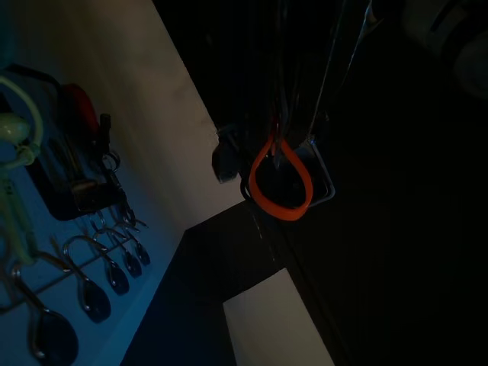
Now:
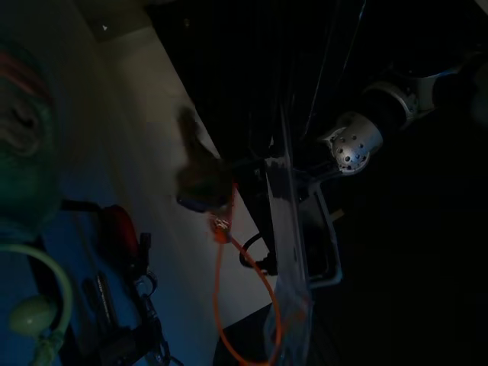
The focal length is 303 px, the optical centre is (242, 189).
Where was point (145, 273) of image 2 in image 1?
[107, 152]
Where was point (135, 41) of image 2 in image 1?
out of view
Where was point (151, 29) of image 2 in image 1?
out of view
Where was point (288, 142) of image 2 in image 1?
on the gripper
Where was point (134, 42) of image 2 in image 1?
out of view
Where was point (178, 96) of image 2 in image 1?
out of view
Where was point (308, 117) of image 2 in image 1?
on the gripper
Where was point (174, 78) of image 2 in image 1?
out of view
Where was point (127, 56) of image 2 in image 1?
out of view
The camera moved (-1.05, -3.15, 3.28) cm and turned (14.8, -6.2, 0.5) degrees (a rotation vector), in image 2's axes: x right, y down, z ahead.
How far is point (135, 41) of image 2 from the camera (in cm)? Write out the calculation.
Match in image 1: out of view, so can't triangulate
Depth ≈ 86.8 cm
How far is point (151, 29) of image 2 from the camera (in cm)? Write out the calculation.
Match in image 1: out of view, so can't triangulate
Depth ≈ 86.7 cm
